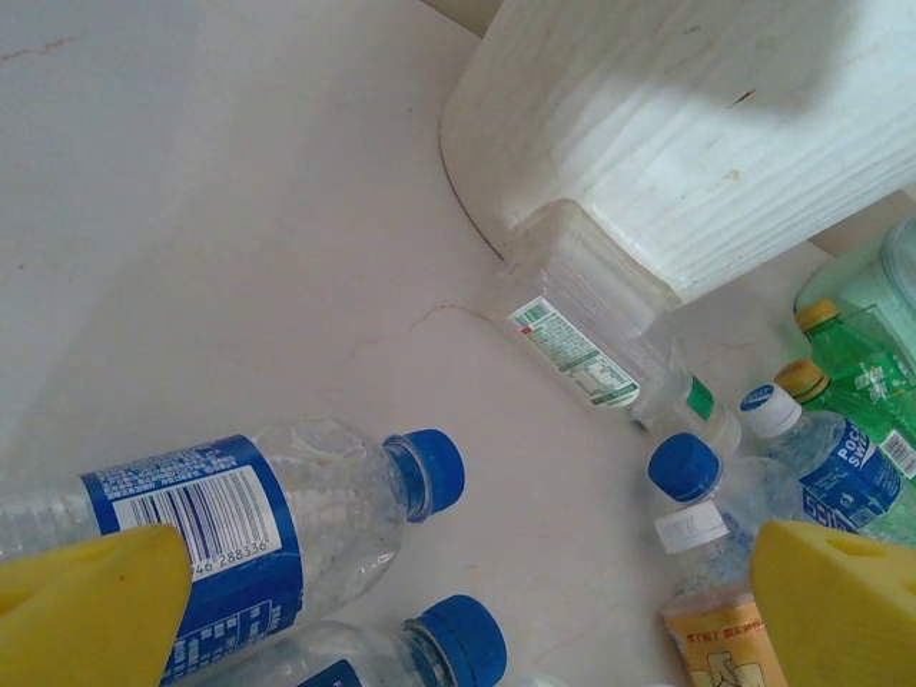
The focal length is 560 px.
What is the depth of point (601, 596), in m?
0.26
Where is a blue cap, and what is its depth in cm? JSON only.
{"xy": [684, 468], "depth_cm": 27.8}
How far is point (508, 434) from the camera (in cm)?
27.6
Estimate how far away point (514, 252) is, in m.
0.31
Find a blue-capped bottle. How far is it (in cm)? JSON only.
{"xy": [291, 514], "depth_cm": 14.6}
